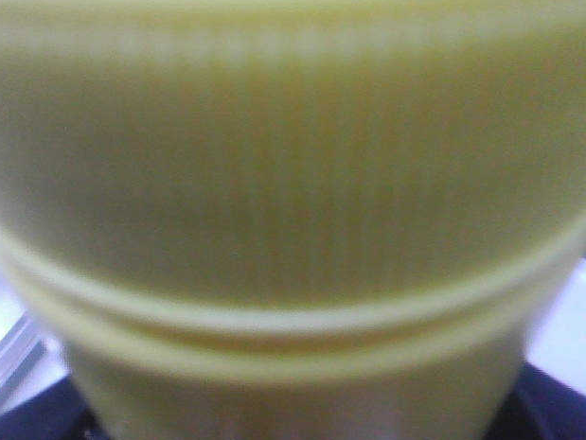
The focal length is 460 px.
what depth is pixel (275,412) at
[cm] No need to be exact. 8 cm or so.
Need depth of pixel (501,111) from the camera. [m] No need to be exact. The camera is 0.16 m from pixel (501,111).
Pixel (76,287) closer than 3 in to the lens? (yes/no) No
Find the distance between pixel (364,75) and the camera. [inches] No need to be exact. Approximately 6 in.
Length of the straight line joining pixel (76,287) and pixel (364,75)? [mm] About 119 mm, straight-line.
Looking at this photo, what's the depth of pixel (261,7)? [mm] The camera is 137 mm from pixel (261,7).
